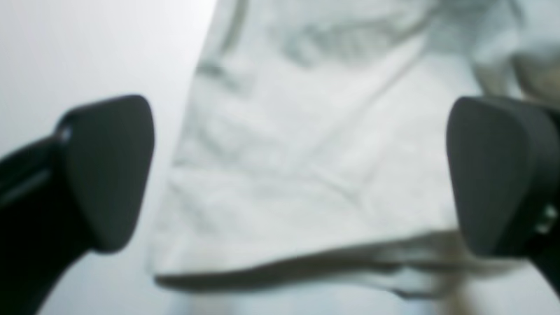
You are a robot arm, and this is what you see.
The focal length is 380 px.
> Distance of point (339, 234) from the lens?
17.8 cm.
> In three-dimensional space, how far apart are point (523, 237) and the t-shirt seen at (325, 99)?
12.9 cm.
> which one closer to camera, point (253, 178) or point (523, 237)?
Point (523, 237).
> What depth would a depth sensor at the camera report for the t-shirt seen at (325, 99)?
18.6 cm.
